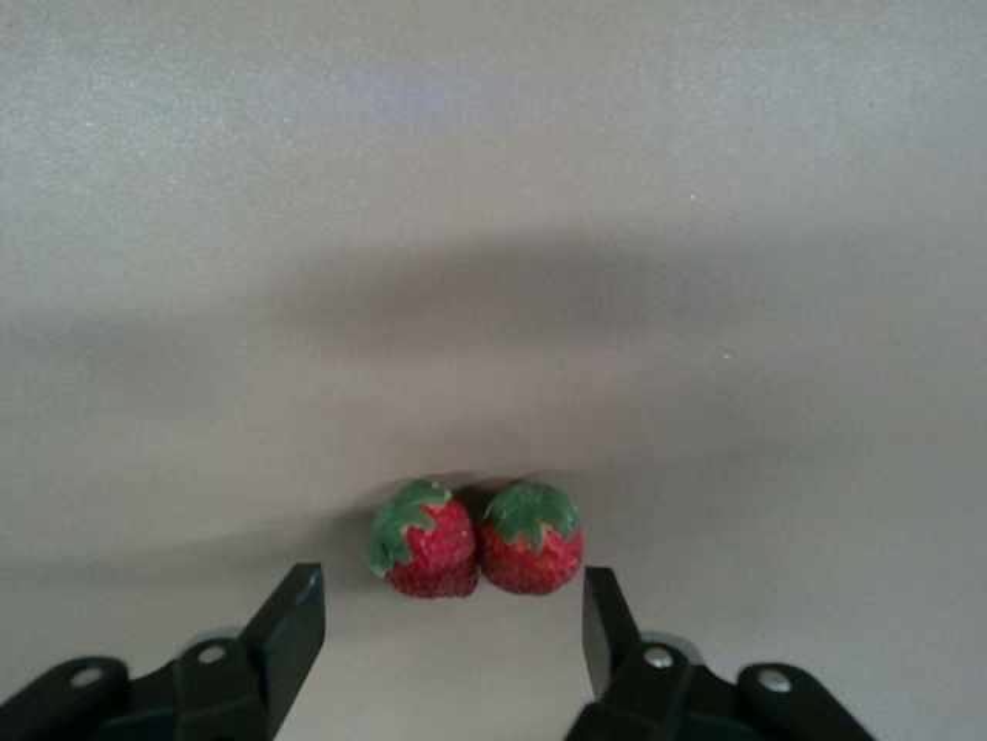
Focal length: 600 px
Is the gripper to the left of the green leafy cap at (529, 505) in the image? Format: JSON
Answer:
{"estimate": true}
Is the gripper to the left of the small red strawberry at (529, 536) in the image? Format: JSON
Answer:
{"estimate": true}
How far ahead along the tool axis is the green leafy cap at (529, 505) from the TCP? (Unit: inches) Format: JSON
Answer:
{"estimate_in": 0.3}
